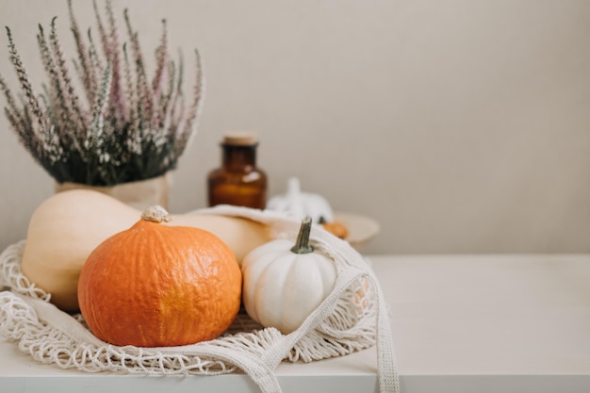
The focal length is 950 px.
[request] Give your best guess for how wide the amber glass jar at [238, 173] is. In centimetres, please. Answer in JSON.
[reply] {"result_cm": 7}
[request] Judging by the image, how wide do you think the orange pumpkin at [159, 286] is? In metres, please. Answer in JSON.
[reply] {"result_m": 0.15}
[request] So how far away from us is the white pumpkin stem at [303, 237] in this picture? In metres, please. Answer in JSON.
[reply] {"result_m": 0.95}
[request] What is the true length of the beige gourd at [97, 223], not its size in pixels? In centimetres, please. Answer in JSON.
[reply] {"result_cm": 25}
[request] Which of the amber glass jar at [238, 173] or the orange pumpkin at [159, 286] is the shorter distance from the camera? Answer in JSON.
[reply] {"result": "orange pumpkin"}
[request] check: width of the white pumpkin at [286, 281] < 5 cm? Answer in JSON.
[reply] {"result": false}
